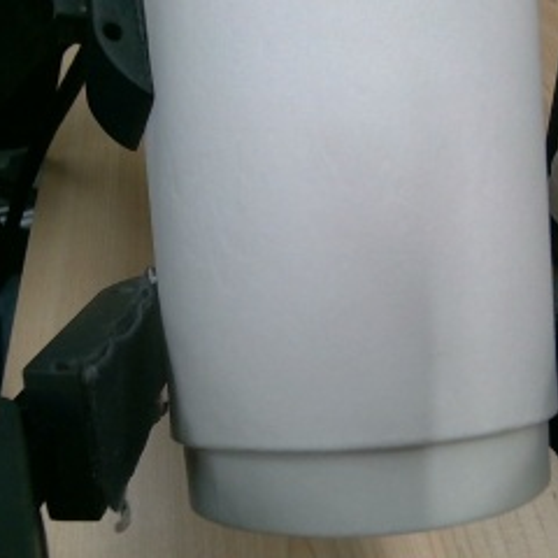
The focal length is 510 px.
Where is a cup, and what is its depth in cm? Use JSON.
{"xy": [352, 259], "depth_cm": 6.6}
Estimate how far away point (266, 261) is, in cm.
6.8
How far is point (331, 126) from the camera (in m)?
0.066
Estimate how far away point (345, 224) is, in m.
0.066
